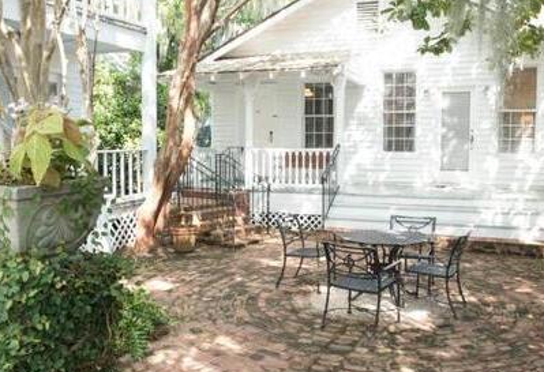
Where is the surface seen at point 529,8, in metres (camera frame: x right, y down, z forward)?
(2.94, -2.02, 6.41)

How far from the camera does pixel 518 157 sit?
40.6ft

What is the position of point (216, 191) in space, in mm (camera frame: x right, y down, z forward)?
(-1325, 124, 13485)

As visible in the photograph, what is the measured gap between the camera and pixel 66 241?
2.56 metres

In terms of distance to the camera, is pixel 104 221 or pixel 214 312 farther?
pixel 104 221

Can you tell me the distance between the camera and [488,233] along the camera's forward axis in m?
11.5

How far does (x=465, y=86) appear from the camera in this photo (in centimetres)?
1284

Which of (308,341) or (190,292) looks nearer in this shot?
(308,341)

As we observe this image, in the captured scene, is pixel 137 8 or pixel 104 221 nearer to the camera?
pixel 104 221

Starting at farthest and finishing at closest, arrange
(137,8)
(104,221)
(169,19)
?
(169,19) > (137,8) > (104,221)

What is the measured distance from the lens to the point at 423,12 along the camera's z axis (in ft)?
19.3

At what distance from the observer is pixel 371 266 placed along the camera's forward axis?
6915mm

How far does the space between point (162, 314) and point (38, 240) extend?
13.4 feet

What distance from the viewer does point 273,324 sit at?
21.0 feet

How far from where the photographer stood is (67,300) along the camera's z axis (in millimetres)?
2421

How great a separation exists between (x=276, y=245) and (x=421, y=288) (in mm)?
3746

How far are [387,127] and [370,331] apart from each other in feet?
27.3

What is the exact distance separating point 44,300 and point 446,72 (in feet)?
39.8

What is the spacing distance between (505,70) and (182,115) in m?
5.49

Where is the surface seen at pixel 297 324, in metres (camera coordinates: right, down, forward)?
(0.29, 1.56, 6.39)

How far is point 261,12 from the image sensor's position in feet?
86.4

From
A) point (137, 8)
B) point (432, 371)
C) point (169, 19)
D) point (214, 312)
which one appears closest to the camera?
point (432, 371)

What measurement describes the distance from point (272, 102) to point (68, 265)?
1301 cm
